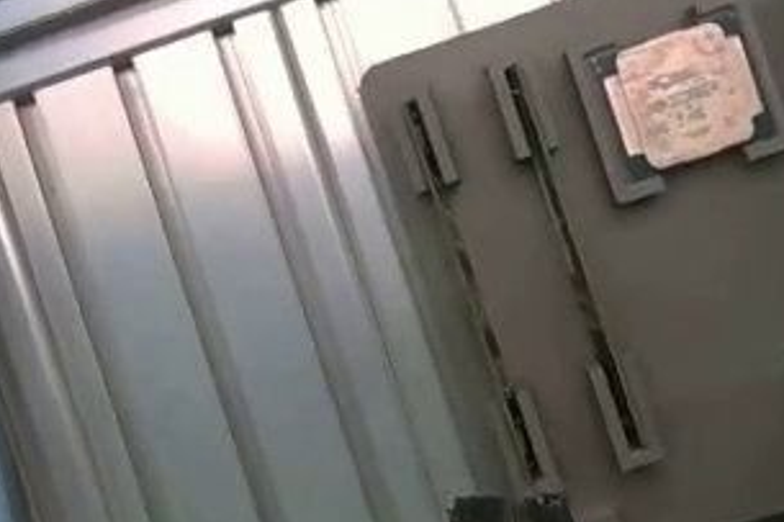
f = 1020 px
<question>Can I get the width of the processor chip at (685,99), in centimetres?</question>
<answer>approx. 5 cm</answer>
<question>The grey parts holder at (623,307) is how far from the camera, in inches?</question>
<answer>approx. 14 in</answer>
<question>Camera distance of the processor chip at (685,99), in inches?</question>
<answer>approx. 14 in</answer>
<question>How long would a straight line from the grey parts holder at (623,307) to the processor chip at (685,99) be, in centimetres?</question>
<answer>approx. 8 cm</answer>
